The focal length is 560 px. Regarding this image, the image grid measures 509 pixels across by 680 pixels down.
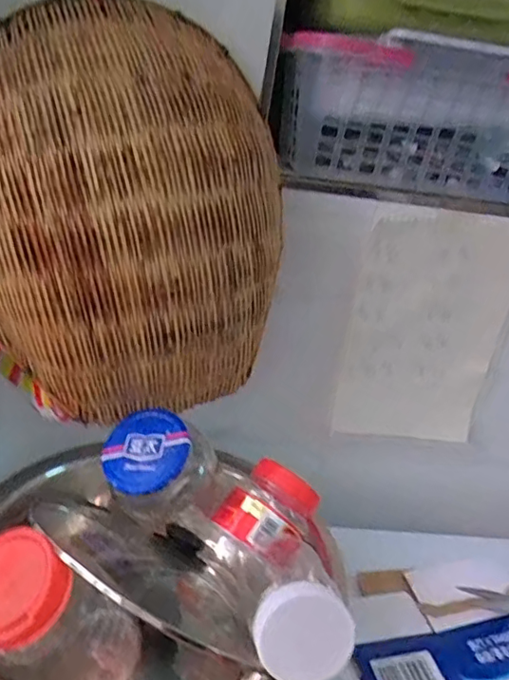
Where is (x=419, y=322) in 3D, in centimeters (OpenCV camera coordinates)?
(19.5, -2.0, 67.2)

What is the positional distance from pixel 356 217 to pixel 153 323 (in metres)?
0.271

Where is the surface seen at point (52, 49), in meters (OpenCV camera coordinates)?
(-0.157, -0.225, 0.432)

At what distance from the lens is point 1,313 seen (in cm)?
46.3

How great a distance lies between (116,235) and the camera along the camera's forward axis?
43.9 cm

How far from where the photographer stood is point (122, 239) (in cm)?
44.1

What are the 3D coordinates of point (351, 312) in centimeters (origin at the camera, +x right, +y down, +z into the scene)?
(11.4, -3.1, 66.3)

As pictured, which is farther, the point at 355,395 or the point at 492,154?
the point at 355,395

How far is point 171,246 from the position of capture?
456mm

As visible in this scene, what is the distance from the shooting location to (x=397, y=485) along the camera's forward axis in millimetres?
759

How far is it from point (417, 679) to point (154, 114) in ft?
1.843

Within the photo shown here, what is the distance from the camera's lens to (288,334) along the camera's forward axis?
0.680 meters

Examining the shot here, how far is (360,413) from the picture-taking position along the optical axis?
718mm

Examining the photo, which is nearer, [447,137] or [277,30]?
[277,30]

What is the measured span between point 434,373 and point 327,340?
14.4cm

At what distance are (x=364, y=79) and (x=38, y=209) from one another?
344 millimetres

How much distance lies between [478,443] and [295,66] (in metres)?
0.518

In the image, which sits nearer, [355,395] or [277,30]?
[277,30]

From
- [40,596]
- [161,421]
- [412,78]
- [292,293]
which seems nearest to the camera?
[40,596]

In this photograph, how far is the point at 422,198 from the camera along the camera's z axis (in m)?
0.627

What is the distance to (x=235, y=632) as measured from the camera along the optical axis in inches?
17.73

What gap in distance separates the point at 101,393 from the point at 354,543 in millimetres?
421

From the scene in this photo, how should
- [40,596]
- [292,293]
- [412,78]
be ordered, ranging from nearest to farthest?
[40,596]
[412,78]
[292,293]
